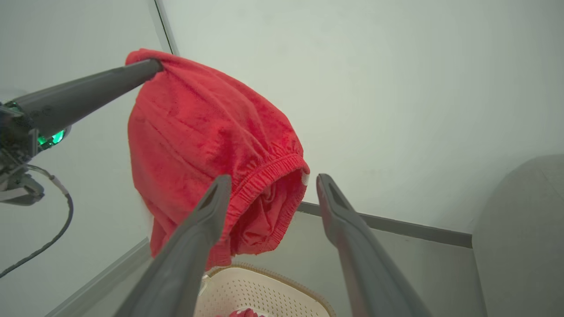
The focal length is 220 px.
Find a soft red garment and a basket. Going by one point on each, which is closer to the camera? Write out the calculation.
Soft red garment: pixel (208, 131), depth ≈ 15.6 cm
Basket: pixel (241, 286), depth ≈ 51.2 cm
Depths: 15.6 < 51.2
Closer: soft red garment
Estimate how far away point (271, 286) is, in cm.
47.2
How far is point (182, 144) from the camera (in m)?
0.15
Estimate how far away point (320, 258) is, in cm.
64.9
